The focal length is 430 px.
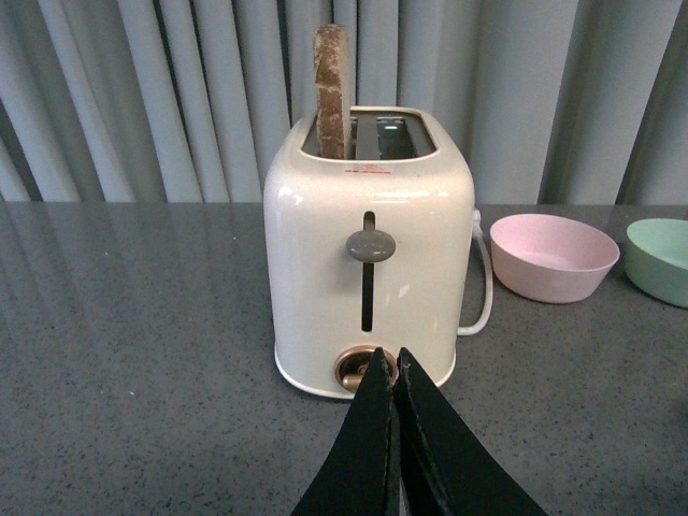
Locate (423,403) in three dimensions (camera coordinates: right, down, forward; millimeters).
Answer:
(14, 25, 77)

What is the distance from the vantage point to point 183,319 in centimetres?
38.2

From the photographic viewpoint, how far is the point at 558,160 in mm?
605

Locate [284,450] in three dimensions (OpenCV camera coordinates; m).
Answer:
(-0.037, 0.116, 0.266)

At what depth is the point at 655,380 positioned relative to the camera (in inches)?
12.46

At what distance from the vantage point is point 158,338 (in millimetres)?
361

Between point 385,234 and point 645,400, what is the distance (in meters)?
0.241

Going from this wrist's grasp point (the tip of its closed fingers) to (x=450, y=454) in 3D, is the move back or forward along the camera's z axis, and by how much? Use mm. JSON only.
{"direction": "back", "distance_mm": 36}

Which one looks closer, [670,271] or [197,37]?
[670,271]

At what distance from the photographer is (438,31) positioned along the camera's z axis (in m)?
0.496

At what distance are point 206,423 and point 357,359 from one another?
113 mm

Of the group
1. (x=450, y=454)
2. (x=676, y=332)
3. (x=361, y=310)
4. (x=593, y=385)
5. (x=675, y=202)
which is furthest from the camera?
(x=675, y=202)

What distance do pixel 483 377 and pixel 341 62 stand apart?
24.2 centimetres

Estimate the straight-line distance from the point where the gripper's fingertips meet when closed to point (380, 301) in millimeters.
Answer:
143

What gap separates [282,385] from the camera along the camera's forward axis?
1.029 ft

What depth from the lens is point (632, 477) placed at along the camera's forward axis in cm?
25.1

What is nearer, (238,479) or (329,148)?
(238,479)

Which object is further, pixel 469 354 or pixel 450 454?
pixel 469 354

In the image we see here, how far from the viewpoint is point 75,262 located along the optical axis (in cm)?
47.2

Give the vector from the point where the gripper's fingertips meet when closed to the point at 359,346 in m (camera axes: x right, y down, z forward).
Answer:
(0.001, 0.028, 0.157)

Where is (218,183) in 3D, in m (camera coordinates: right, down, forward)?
(-0.175, -0.114, 0.601)

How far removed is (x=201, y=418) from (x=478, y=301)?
10.15 inches

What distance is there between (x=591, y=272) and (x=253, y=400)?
29.6cm

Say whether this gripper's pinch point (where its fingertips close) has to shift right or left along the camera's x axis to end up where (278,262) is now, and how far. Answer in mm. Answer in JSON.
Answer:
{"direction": "left", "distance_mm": 46}

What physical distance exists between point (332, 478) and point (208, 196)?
1.958 ft

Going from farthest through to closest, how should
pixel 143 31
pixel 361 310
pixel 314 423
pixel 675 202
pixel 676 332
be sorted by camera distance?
1. pixel 675 202
2. pixel 143 31
3. pixel 676 332
4. pixel 314 423
5. pixel 361 310

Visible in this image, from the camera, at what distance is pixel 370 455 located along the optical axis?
2.58 inches
